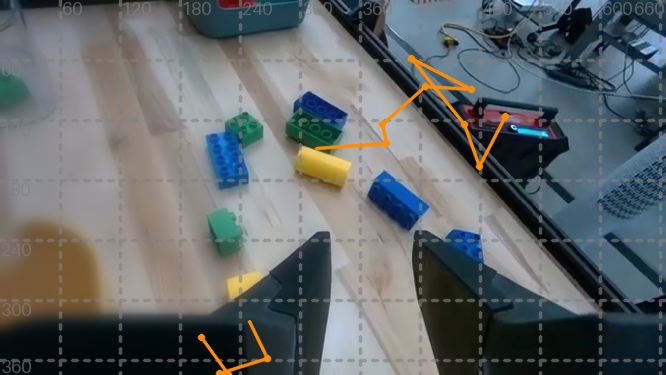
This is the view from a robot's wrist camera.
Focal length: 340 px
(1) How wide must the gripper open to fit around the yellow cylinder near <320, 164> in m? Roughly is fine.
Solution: I'd put it at 0.03 m.
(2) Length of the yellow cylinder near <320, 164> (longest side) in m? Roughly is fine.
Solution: Roughly 0.06 m.
